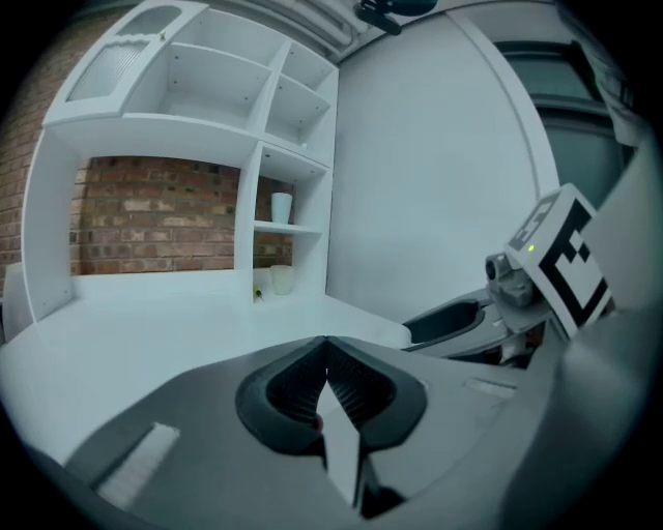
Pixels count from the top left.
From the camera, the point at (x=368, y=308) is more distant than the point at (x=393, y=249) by 11.5 cm.
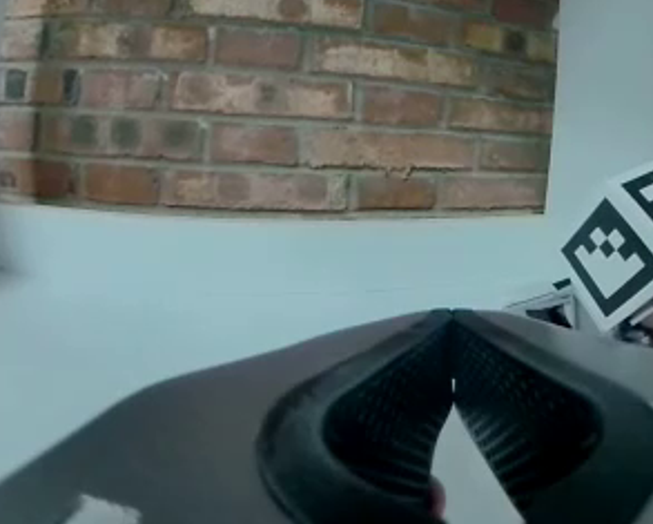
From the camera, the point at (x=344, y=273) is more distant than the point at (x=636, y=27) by 22.8 cm.
